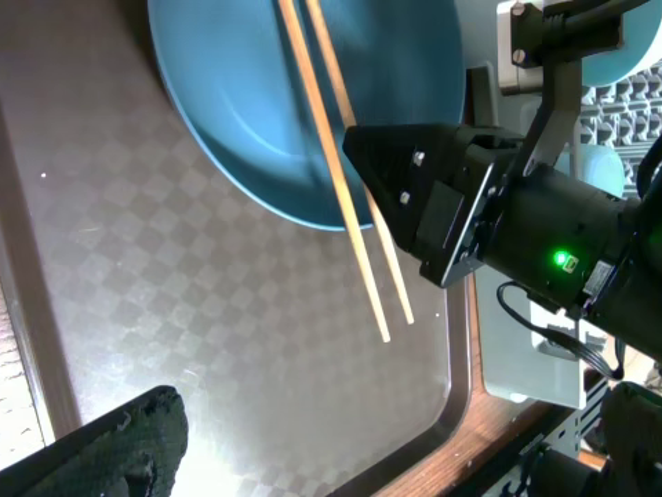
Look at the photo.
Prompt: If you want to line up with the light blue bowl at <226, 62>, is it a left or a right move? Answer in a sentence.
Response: In the photo, the light blue bowl at <226, 62> is found to the left of the gripper.

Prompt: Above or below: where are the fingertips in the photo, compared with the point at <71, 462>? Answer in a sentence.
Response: In the photo, the fingertips are above the point at <71, 462>.

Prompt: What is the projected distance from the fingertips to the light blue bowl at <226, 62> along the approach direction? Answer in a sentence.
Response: The light blue bowl at <226, 62> lies ahead of the gripper tips, along the gripper axis, by 198 millimeters.

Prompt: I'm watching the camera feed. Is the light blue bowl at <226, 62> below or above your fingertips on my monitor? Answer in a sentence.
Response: In the image, the light blue bowl at <226, 62> is above the fingertips.

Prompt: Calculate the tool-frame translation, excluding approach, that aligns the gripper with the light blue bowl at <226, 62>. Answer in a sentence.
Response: The in-plane displacement from the gripper axis to the light blue bowl at <226, 62> amounts to 91 millimeters to the left and 56 millimeters up.

